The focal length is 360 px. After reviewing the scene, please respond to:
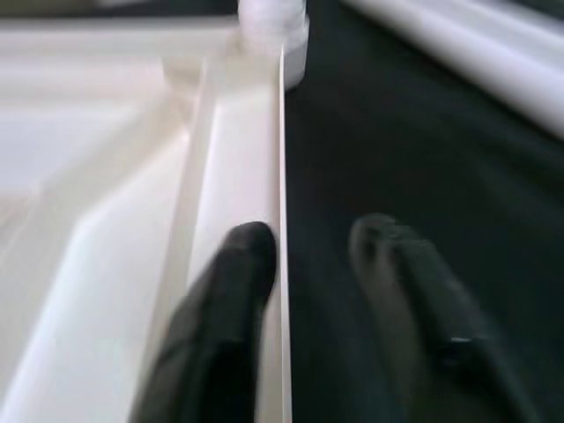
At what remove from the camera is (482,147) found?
227 millimetres

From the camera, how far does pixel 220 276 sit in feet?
0.23

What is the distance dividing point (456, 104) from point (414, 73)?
0.04 m

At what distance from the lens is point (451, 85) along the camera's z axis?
26.5 centimetres

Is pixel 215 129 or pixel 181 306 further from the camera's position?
pixel 215 129

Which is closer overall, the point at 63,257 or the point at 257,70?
the point at 63,257

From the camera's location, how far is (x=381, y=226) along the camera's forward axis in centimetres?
8.9

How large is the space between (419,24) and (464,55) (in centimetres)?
4.7

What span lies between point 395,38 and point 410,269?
291mm

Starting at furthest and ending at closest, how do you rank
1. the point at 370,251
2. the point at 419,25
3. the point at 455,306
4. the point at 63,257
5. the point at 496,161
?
the point at 419,25 → the point at 496,161 → the point at 63,257 → the point at 370,251 → the point at 455,306

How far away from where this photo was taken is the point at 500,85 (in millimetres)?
250

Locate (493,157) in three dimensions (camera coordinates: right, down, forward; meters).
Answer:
(0.131, -0.034, 0.222)

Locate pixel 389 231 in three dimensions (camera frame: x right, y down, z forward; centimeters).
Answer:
(2.5, 0.5, 8.4)

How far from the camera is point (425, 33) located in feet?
0.92

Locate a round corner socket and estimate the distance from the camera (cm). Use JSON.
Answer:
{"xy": [274, 34], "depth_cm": 23.8}

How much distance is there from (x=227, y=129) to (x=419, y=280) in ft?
0.61

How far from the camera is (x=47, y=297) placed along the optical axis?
154mm

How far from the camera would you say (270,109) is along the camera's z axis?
0.802 ft
